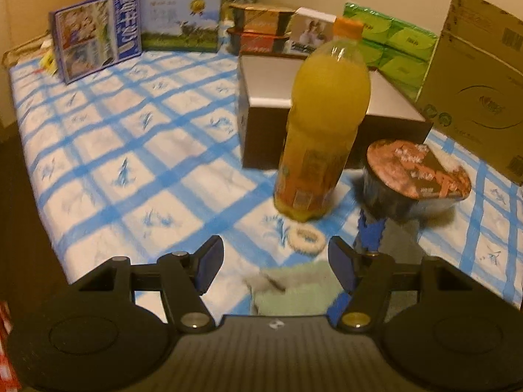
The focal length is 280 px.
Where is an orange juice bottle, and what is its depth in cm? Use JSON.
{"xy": [331, 89], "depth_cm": 26.4}
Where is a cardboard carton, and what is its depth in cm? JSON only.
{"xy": [499, 88], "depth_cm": 49.3}
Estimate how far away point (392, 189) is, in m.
0.348
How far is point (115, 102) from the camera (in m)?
0.546
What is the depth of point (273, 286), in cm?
28.9
